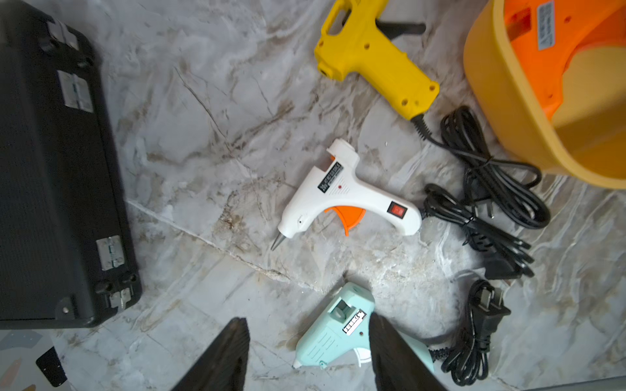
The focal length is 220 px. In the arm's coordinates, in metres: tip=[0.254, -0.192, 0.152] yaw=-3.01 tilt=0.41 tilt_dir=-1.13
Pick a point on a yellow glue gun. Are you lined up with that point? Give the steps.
Yellow glue gun: pixel (359, 50)
Where the gripper would land: (327, 240)
Offset right in the picture ≈ 0.030 m
Offset up in the picture ≈ 0.166 m
Picture right, in the arm's axes = (cos(yaw), sin(yaw)) = (cos(-3.01), sin(-3.01)) = (-0.991, -0.131)
Picture up, in the arm's axes = (-sin(yaw), cos(yaw)) = (0.131, -0.991)
Move = offset right * picture right + offset up * picture up = 0.030 * (-0.991, -0.131) + 0.166 * (0.131, -0.991) = (-0.008, -0.168) m
Goal = tip + move = (0.254, -0.192) + (-0.008, -0.168) = (0.246, -0.360) m
Distance to move = sqrt((-0.008)^2 + (-0.168)^2) = 0.168 m
Lined up (within 0.02 m)? 0.168 >= 0.02, so no
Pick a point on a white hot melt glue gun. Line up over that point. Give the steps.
White hot melt glue gun: pixel (331, 189)
Where the gripper would land: (327, 240)
Offset right in the picture ≈ 0.005 m
Offset up in the picture ≈ 0.053 m
Picture right, in the arm's axes = (cos(yaw), sin(yaw)) = (cos(-3.01), sin(-3.01)) = (-0.991, -0.131)
Picture up, in the arm's axes = (-sin(yaw), cos(yaw)) = (0.131, -0.991)
Move = offset right * picture right + offset up * picture up = 0.005 * (-0.991, -0.131) + 0.053 * (0.131, -0.991) = (0.002, -0.053) m
Goal = tip + move = (0.254, -0.192) + (0.002, -0.053) = (0.256, -0.245) m
Distance to move = sqrt(0.002^2 + (-0.053)^2) = 0.053 m
Lined up before the move (within 0.02 m)? 0.053 >= 0.02, so no
